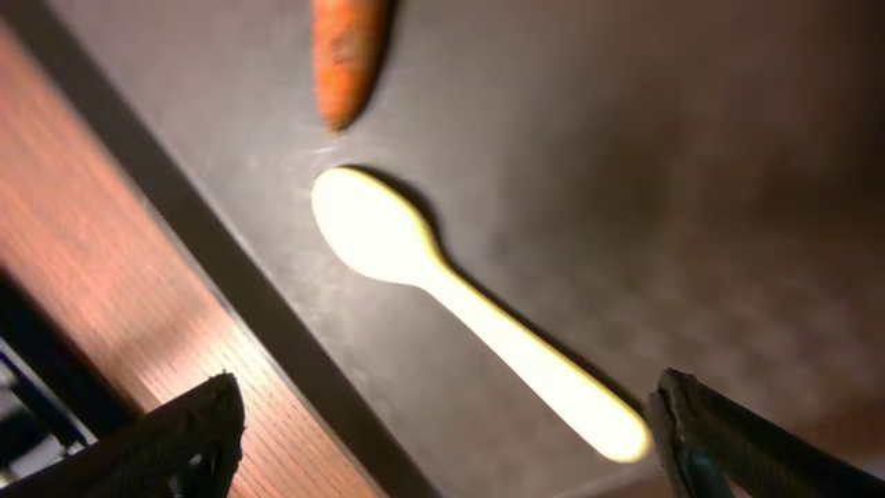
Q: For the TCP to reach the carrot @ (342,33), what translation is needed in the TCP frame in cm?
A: The fingertips need to go 3.0 centimetres left, 7.4 centimetres up and 7.9 centimetres forward.
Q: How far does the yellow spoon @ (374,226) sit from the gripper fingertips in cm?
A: Close to 8.7 centimetres.
